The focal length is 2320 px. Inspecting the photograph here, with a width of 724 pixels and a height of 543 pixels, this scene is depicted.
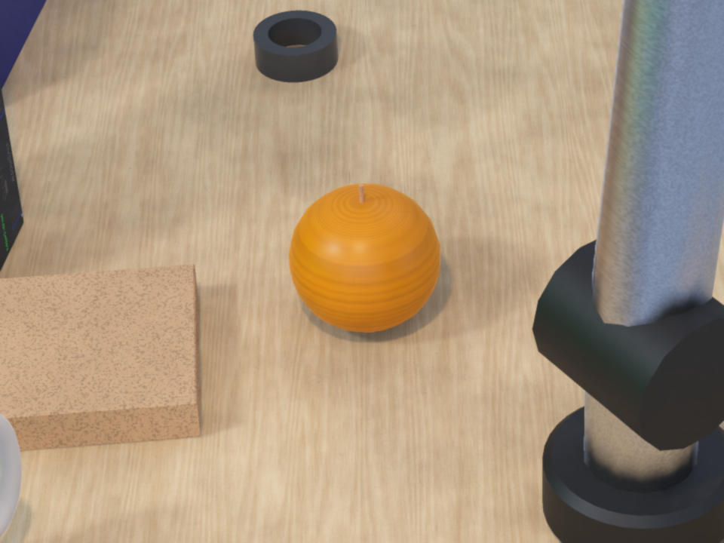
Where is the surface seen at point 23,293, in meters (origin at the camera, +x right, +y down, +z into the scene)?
(-0.173, 0.011, 1.185)

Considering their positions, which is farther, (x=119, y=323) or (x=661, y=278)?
(x=119, y=323)

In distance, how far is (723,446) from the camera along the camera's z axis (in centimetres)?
105.5

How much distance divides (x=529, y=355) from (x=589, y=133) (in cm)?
19.7

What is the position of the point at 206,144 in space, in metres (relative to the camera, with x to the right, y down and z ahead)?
(-0.089, -0.072, 1.322)

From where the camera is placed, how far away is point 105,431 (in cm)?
112.1

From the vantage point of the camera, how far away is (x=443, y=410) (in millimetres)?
1135

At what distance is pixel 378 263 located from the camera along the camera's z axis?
113.8 cm

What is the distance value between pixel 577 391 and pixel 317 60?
315 millimetres

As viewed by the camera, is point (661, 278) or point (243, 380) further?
point (243, 380)

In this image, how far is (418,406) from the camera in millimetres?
1138

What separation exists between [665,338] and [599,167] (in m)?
0.331

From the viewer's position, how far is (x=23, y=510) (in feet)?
3.587

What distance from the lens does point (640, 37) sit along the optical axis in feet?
2.975

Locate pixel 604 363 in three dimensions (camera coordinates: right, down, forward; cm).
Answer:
(10.3, 3.9, 98.6)

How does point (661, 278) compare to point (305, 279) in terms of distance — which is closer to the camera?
point (661, 278)

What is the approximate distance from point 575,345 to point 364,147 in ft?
1.121

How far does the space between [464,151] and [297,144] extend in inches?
3.74

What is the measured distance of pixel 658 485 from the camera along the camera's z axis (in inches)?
40.65

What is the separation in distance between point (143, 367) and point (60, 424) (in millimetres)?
50

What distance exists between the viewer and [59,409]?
1.113 meters
